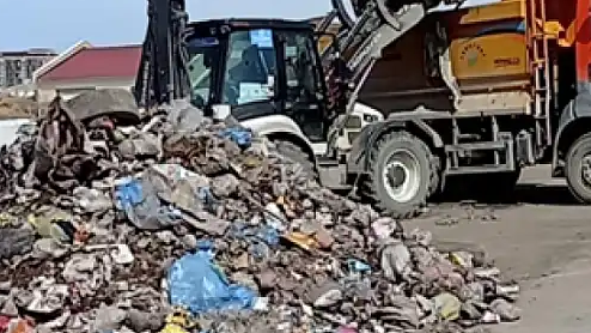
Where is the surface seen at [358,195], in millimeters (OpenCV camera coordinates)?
(886, 412, 19148)

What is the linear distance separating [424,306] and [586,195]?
8458 millimetres

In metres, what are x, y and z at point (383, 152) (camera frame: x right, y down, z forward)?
(1.23, -0.19, 18.89)

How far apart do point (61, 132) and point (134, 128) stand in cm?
86

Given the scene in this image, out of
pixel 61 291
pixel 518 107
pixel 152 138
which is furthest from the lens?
pixel 518 107

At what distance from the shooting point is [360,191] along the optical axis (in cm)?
1911

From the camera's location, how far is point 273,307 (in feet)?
32.6

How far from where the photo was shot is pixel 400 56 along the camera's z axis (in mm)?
19372

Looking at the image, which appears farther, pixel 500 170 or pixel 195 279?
pixel 500 170

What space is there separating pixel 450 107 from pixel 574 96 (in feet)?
5.79

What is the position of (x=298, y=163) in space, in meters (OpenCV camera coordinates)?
(0.03, -0.03, 14.56)

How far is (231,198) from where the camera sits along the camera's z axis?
11.7 metres

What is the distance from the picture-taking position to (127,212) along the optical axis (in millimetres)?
10805

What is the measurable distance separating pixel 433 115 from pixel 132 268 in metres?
9.60

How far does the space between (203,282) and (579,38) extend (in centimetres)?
984

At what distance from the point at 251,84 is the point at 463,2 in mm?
3764

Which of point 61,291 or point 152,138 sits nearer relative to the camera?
point 61,291

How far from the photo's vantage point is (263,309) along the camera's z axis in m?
9.84

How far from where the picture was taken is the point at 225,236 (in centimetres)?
1080

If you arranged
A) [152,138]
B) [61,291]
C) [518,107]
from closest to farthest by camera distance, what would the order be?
[61,291] < [152,138] < [518,107]

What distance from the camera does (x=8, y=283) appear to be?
397 inches

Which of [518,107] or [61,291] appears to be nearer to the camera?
[61,291]

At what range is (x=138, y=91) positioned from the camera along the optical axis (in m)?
16.4
